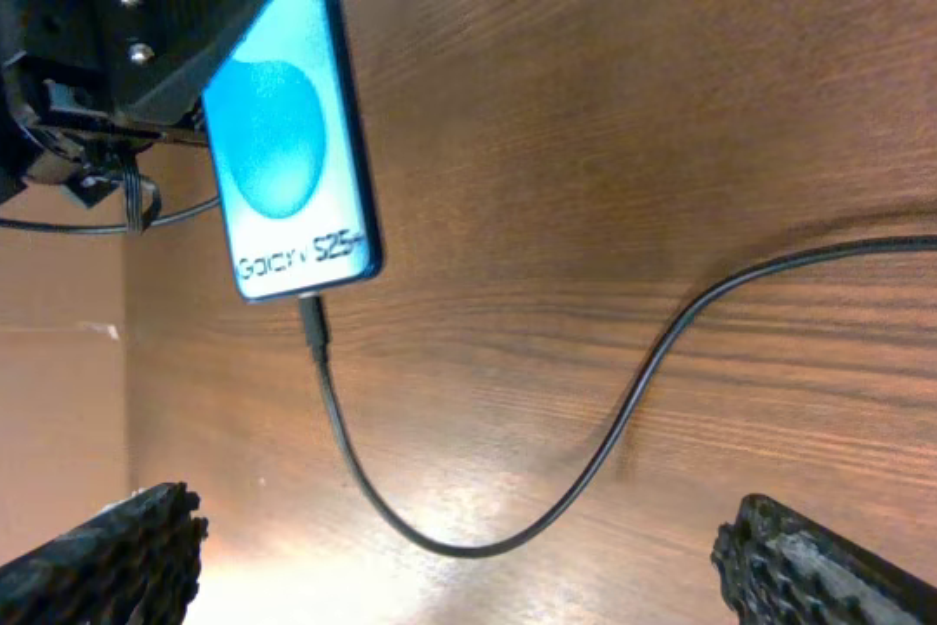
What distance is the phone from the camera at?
about 0.189 metres
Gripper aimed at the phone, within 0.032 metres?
no
